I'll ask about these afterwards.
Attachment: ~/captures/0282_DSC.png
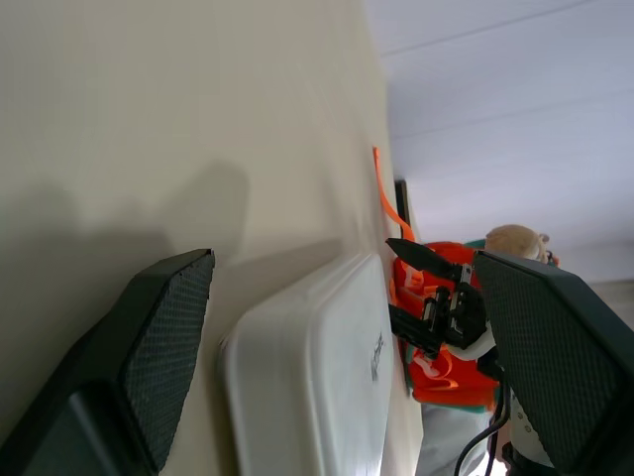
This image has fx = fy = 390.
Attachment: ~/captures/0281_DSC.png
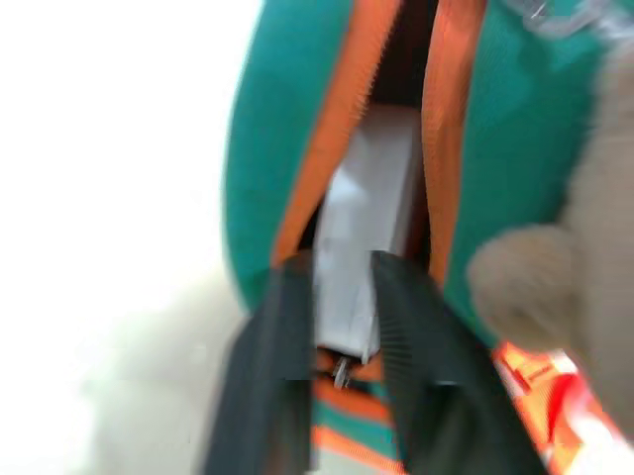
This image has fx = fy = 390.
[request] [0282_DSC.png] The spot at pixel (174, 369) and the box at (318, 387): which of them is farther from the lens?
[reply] The box at (318, 387).
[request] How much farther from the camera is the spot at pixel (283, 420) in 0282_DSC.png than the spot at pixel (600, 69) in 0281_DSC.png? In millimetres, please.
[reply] 29 millimeters.
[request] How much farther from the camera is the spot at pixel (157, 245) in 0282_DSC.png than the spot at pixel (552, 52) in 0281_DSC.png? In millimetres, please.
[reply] 20 millimeters.
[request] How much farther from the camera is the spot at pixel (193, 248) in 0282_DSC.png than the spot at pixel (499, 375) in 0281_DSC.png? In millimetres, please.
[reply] 40 millimeters.
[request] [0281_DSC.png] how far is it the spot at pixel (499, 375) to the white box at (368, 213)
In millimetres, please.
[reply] 54 millimeters.
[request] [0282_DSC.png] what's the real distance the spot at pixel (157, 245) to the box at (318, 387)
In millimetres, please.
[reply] 54 millimeters.
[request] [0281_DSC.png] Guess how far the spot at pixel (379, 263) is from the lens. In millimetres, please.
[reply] 89 millimeters.
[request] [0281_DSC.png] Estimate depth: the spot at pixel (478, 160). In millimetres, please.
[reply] 85 millimeters.
